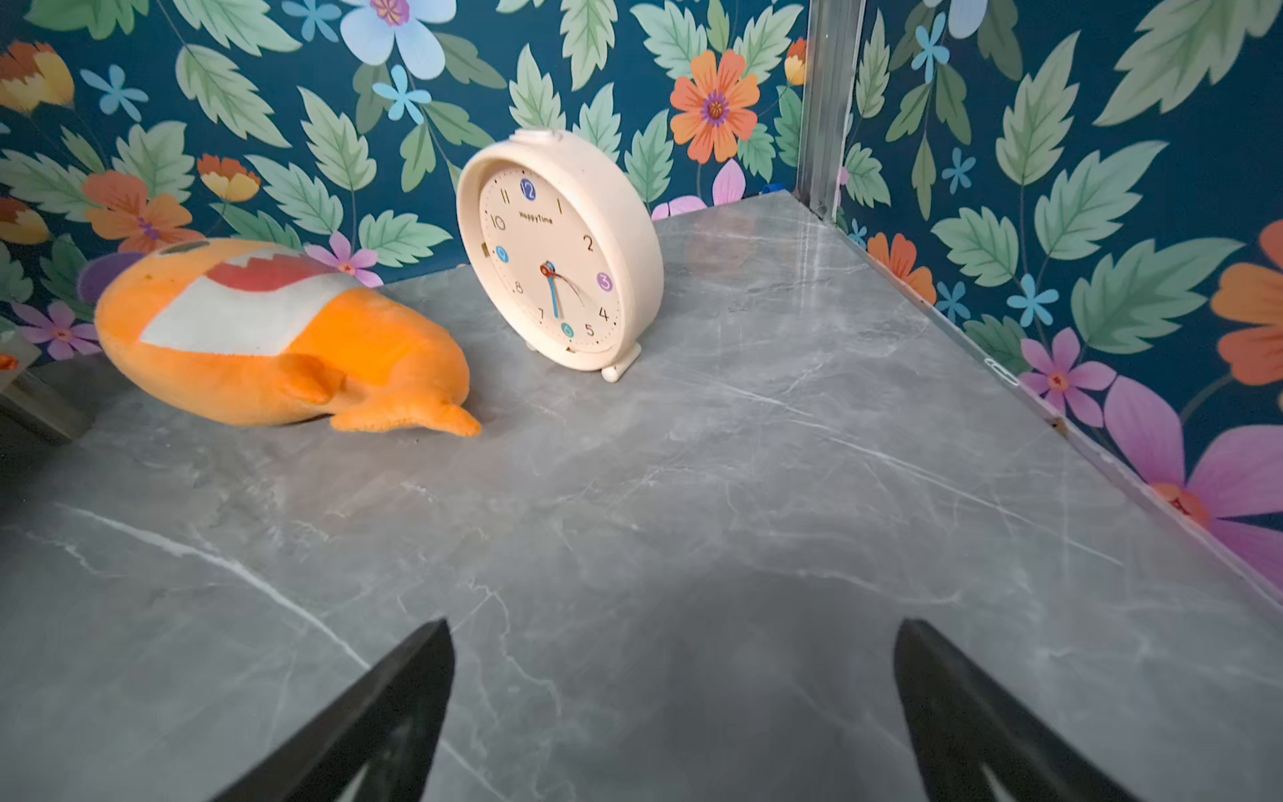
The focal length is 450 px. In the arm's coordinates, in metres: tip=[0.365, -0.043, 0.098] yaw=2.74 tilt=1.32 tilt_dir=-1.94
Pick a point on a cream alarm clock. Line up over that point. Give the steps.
Cream alarm clock: at (555, 258)
Spot straight below the gripper: (701, 752)
Gap right in the picture ≈ -0.064 m
Gap up in the picture ≈ 0.196 m
Picture right, in the arm's axes = (cos(yaw), sin(yaw)) = (cos(2.74), sin(2.74)) = (-0.920, 0.391)
Picture up, in the arm's axes = (-sin(yaw), cos(yaw)) = (-0.391, -0.920)
Move = gap right · picture right + gap up · picture up = -0.064 · (-0.920, 0.391) + 0.196 · (-0.391, -0.920) = (-0.018, -0.205) m
Target = tip + move = (0.365, -0.043) + (-0.018, -0.205) = (0.347, -0.248) m
Length of the move = √((-0.018)² + (-0.205)²) = 0.206 m
Lined up before the move (within 0.02 m)? 0.206 ≥ 0.02, so no
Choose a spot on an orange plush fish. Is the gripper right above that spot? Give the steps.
Orange plush fish: at (276, 347)
Spot straight below the gripper: (701, 752)
Gap right in the picture ≈ -0.211 m
Gap up in the picture ≈ 0.155 m
Picture right, in the arm's axes = (cos(yaw), sin(yaw)) = (cos(2.74), sin(2.74)) = (-0.920, 0.391)
Picture up, in the arm's axes = (-sin(yaw), cos(yaw)) = (-0.391, -0.920)
Move = gap right · picture right + gap up · picture up = -0.211 · (-0.920, 0.391) + 0.155 · (-0.391, -0.920) = (0.134, -0.225) m
Target = tip + move = (0.365, -0.043) + (0.134, -0.225) = (0.499, -0.268) m
Length of the move = √(0.134² + (-0.225)²) = 0.262 m
Lined up (within 0.02 m)? 0.262 ≥ 0.02, so no
